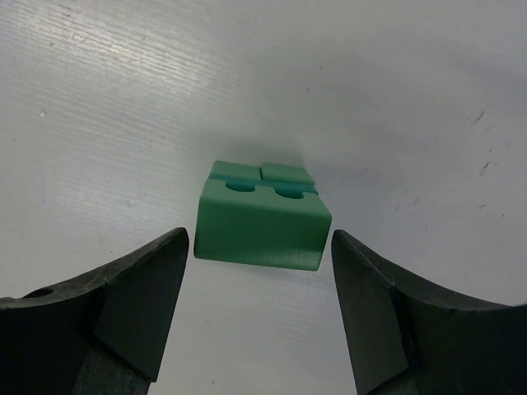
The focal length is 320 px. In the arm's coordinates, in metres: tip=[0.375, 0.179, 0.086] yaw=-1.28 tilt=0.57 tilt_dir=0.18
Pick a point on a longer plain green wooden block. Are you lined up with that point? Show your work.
Longer plain green wooden block: pixel (258, 226)
Where the gripper would land: (258, 236)
Gap right in the picture ≈ 0.000 m
Gap up in the picture ≈ 0.007 m
Picture right, in the arm's axes = (cos(yaw), sin(yaw)) = (cos(-1.28), sin(-1.28)) = (0.287, -0.958)
Picture up, in the arm's axes = (-sin(yaw), cos(yaw)) = (0.958, 0.287)
Move = gap right · picture right + gap up · picture up = 0.000 · (0.287, -0.958) + 0.007 · (0.958, 0.287) = (0.007, 0.002) m
Goal = tip + move = (0.375, 0.179) + (0.007, 0.002) = (0.382, 0.181) m
Length of the move = √(0.007² + 0.002²) = 0.007 m
Lined up (within 0.02 m)? 0.007 < 0.02, so yes
